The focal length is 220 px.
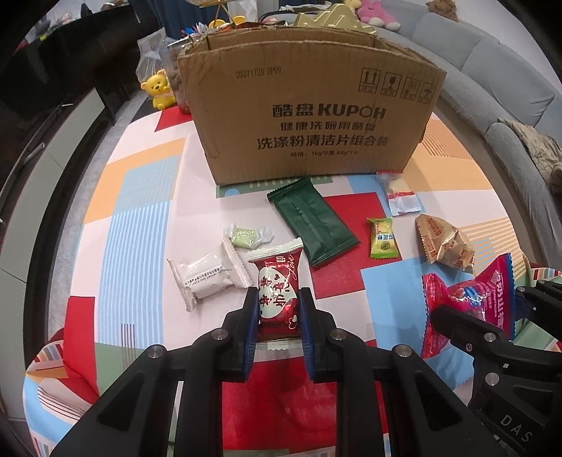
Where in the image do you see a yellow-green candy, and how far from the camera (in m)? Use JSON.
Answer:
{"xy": [381, 239], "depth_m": 0.193}

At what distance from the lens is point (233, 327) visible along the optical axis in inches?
3.45

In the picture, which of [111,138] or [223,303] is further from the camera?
[111,138]

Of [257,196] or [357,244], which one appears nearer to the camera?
[357,244]

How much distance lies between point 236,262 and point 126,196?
0.687 feet

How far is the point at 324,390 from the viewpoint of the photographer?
0.148 metres

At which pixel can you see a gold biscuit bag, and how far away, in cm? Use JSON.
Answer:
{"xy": [443, 243], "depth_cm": 16.5}

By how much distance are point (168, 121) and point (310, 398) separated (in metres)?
0.464

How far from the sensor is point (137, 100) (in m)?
1.320

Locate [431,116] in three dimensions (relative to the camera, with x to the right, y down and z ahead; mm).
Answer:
(338, -269, 329)

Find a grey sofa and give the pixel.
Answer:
[492,70]

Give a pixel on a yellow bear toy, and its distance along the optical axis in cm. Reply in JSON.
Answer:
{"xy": [158, 88], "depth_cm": 31.0}

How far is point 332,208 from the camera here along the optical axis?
21.5 cm

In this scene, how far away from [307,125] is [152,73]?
40.8 cm

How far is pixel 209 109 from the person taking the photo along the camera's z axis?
14.7cm

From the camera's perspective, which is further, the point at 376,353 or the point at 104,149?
the point at 104,149

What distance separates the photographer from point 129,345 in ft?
0.541

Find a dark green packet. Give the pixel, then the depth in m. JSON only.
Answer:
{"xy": [313, 221], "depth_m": 0.207}

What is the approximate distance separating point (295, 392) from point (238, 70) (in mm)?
256

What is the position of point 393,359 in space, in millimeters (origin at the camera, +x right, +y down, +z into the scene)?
(43, 45, 63)

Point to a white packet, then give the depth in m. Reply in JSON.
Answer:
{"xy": [207, 274], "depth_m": 0.171}

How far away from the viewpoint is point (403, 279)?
0.187 m

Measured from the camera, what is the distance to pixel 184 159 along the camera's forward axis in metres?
0.271
